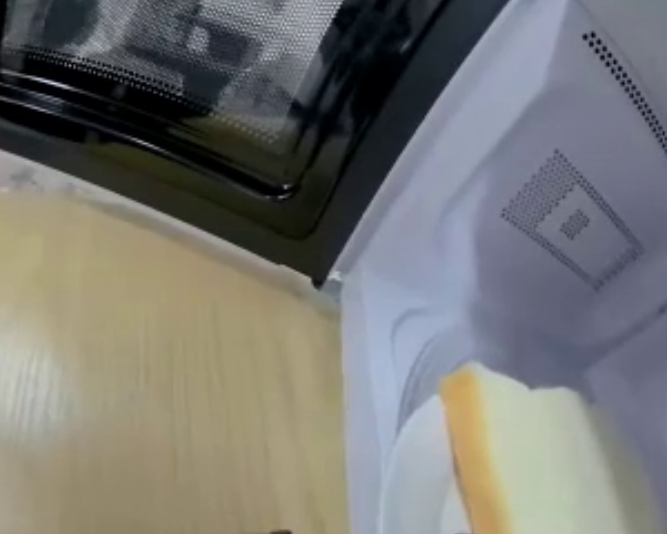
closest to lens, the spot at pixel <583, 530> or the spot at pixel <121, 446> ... the spot at pixel <583, 530>
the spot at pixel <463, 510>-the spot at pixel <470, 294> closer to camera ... the spot at pixel <463, 510>
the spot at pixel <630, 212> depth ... 20 centimetres
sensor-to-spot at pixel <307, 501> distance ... 13 centimetres
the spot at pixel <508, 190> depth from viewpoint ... 21 centimetres
